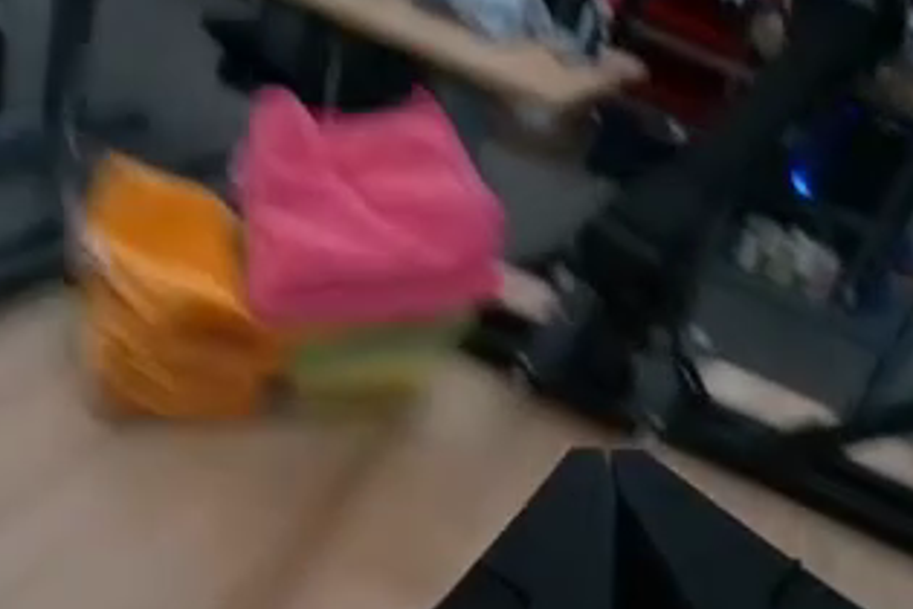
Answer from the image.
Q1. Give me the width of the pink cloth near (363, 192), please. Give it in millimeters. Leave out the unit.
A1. 167

